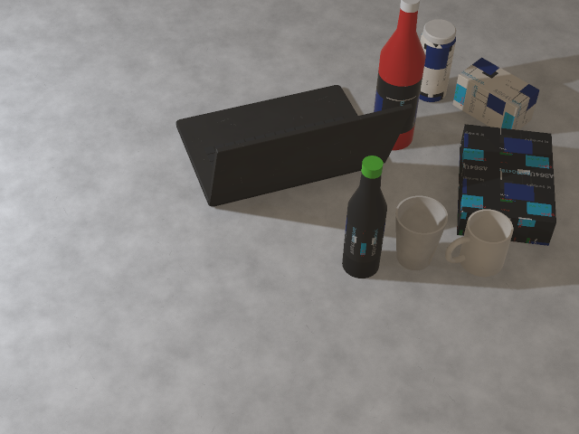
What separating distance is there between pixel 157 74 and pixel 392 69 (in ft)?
1.629

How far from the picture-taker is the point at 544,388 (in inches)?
56.74

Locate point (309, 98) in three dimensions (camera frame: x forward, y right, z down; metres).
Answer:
(1.838, 0.038, -0.222)

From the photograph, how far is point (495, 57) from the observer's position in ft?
6.393

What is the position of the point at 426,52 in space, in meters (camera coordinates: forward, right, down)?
(1.771, 0.247, -0.295)

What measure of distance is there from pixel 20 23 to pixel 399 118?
86.0 centimetres

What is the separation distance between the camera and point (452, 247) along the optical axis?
1.535 meters

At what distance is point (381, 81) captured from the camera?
1673mm

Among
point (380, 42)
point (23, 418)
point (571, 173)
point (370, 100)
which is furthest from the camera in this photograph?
point (380, 42)

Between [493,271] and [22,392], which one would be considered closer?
[22,392]

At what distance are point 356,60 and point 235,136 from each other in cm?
32.9

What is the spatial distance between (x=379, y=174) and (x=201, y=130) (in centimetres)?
46.6

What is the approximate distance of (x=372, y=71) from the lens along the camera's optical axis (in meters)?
1.911

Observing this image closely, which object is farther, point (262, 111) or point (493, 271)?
point (262, 111)

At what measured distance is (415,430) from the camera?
1.390m

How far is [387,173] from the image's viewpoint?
5.671 ft

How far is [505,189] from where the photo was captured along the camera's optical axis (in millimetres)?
1627
